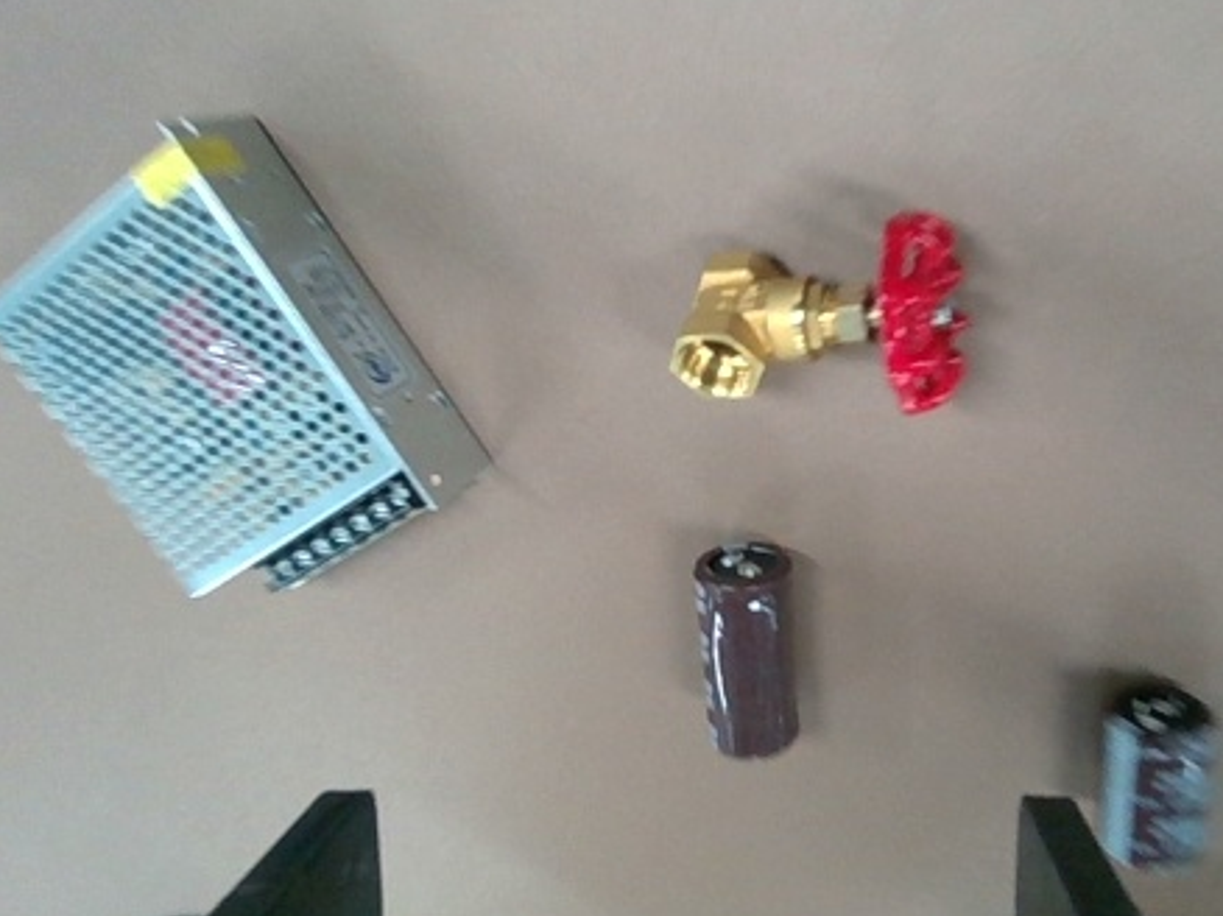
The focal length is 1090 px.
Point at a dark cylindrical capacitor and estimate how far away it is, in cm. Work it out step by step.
Position in the image: (749, 646)
Opposite edges: (741, 540), (750, 757)
Apparent span = √((750 − 741)² + (757 − 540)²) = 217 px
Actual span ≈ 6.8 cm
Depth = focal length × actual span / apparent span = 1090 × 6.8 / 217 = 34.2 cm
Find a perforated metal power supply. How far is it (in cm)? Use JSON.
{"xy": [230, 356], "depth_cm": 31.7}
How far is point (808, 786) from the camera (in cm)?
36.9
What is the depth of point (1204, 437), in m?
0.300
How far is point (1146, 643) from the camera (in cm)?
32.5
